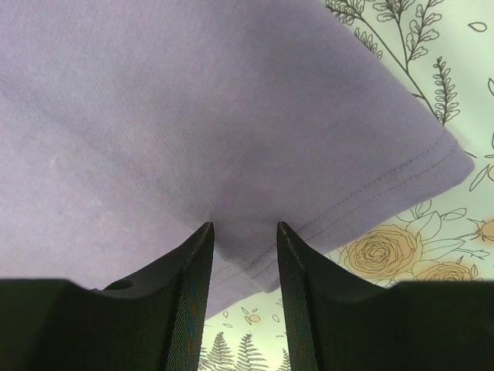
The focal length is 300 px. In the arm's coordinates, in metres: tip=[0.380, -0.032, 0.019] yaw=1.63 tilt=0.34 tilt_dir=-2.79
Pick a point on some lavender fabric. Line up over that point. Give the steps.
Lavender fabric: at (158, 117)
Going straight down, the gripper lands at: (245, 221)
Error right in the image ~ -0.038 m
Error up in the image ~ 0.052 m
Image right, in the arm's axes = (cos(yaw), sin(yaw)) = (cos(1.63), sin(1.63)) = (-0.059, 0.998)
Image up, in the arm's axes = (-sin(yaw), cos(yaw)) = (-0.998, -0.059)
Move = error right * image right + error up * image up = -0.038 * (-0.059, 0.998) + 0.052 * (-0.998, -0.059) = (-0.050, -0.041) m
Goal = tip + move = (0.380, -0.032) + (-0.050, -0.041) = (0.330, -0.073) m
Length of the move = sqrt((-0.050)**2 + (-0.041)**2) = 0.065 m
Lined up to begin with (within 0.02 m)? 0.065 >= 0.02, so no
